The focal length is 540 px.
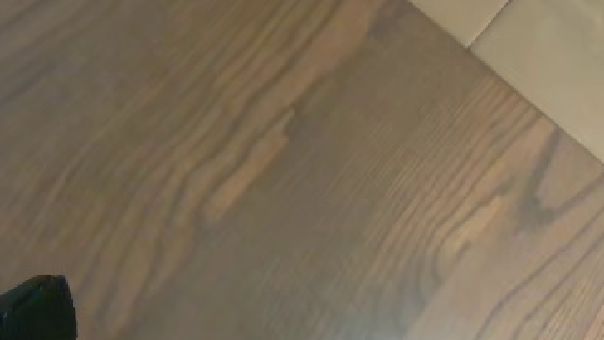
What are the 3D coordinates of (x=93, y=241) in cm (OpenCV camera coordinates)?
(-16.5, 5.6, 45.8)

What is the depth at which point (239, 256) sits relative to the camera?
460 millimetres

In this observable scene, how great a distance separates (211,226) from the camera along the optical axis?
46.3 cm

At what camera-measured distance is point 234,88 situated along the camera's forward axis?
483 millimetres

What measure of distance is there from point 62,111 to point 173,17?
0.124 m

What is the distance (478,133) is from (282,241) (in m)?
0.202

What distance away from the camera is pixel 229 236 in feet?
1.517

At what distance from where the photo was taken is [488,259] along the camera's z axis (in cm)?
46.6

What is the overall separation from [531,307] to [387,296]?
12.8cm

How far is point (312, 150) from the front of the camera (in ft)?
1.564

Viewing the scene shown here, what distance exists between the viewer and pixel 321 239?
464 millimetres

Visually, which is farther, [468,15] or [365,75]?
[365,75]

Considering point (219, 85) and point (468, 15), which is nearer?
point (468, 15)

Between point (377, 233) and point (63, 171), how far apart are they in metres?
0.266

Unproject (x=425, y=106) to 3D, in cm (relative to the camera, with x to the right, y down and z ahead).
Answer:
(11.5, -5.8, 48.6)

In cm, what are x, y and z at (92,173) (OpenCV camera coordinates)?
(-17.2, 0.1, 46.7)

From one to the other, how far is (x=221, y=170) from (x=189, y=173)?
2.6cm

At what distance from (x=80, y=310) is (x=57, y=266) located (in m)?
0.040

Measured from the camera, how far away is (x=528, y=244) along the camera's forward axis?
46.9cm

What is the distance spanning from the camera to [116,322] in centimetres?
44.9
